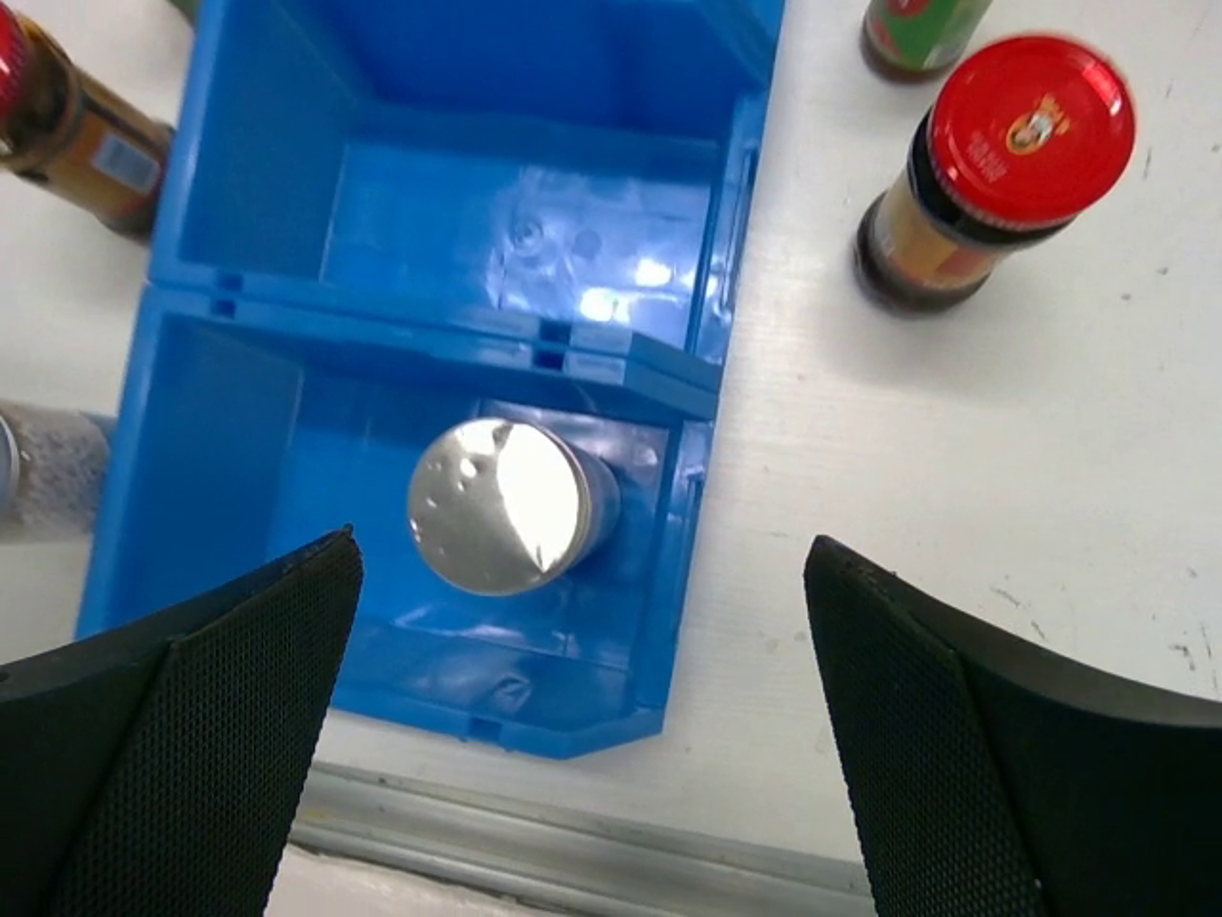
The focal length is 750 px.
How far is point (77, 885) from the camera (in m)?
0.075
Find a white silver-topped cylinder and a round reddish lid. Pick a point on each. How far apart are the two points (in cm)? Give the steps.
White silver-topped cylinder: at (510, 505), depth ≈ 23.9 cm
Round reddish lid: at (1033, 125), depth ≈ 25.0 cm
Gap across the image ≈ 21.6 cm
Depth gap = 25.0 - 23.9 = 1.1 cm
Distance = sqrt(gap across the image^2 + depth gap^2) = sqrt(21.6^2 + 1.1^2) = 21.6 cm
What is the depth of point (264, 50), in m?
0.330
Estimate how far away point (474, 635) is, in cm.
39.3
